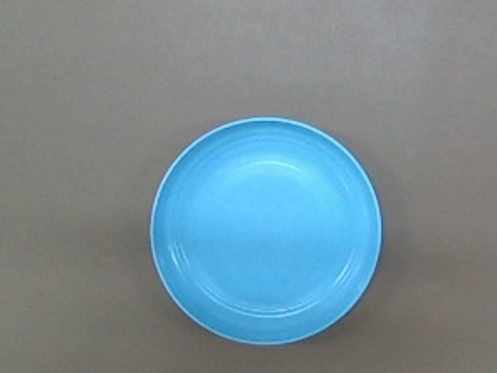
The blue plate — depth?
About 57.8 centimeters.

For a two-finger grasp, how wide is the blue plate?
About 20.0 centimeters.

